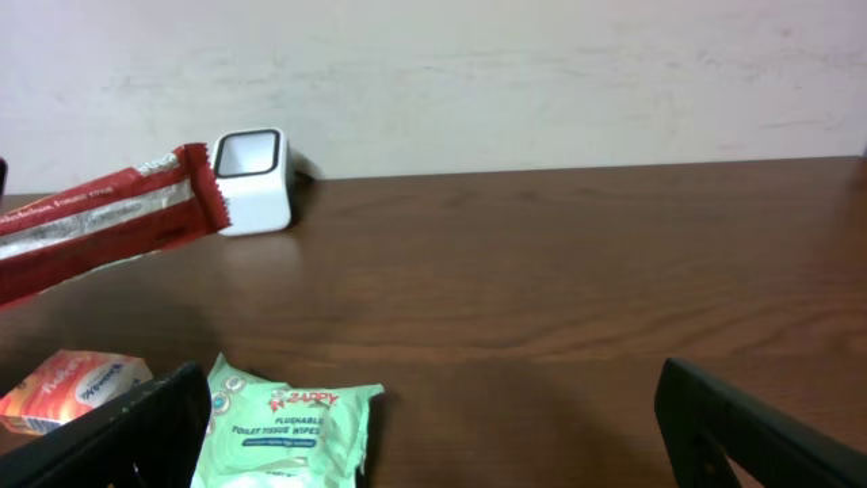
Input: how far left right up down to get on the pale green wipes pack
Output: 7.9 cm left, 12.5 cm down
Input: Tell me the sideways distance I'd have to cover to line up with the red snack bar wrapper near (145, 209).
Output: 12.9 cm left
Input: Sideways adjustment for the orange box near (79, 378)?
Output: 22.6 cm left
Input: The red snack bar wrapper near (145, 209): how far above or below the gripper axis, as the wrist camera sees it?
Output: 0.3 cm up
